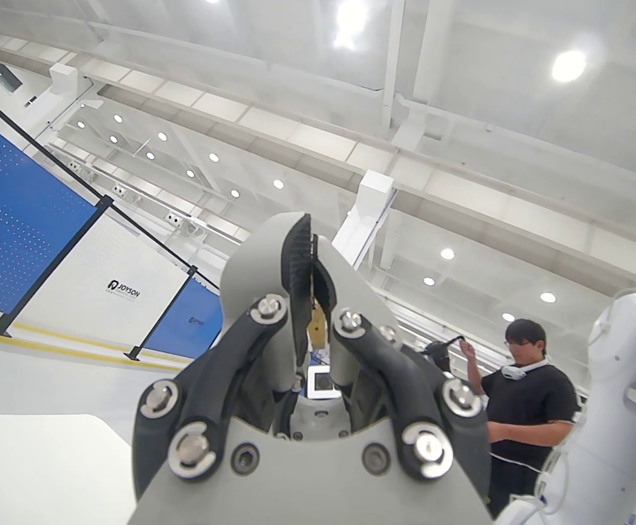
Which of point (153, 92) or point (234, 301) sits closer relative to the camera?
point (234, 301)

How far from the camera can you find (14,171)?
5.506ft

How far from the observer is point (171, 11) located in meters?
4.946

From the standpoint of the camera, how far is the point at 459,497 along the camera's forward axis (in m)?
0.063

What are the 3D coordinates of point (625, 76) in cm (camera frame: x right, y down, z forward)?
(307.1, -184.0, 268.1)

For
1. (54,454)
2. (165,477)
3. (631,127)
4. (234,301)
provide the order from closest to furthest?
(165,477) → (234,301) → (54,454) → (631,127)

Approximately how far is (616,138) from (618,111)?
0.394 meters

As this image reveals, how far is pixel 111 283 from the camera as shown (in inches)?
99.16

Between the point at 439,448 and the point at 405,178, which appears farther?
the point at 405,178

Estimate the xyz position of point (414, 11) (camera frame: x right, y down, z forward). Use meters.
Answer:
(1.053, -2.718, 3.064)

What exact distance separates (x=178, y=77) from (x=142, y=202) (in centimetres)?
308.5

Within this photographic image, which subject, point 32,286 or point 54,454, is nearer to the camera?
point 54,454

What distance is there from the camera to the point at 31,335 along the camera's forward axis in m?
2.017

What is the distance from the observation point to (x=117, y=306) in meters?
2.650

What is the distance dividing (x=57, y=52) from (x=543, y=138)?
386.85 inches

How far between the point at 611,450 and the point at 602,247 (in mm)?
5121

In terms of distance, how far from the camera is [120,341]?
284.0 centimetres

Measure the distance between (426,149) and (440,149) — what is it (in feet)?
0.692

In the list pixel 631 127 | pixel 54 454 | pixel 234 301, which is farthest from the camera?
pixel 631 127

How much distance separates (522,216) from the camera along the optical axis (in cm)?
432.3

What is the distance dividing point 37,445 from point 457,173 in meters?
5.219

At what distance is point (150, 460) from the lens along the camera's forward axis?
0.074 meters

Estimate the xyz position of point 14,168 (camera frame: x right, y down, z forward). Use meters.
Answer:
(-1.781, -0.544, 1.675)
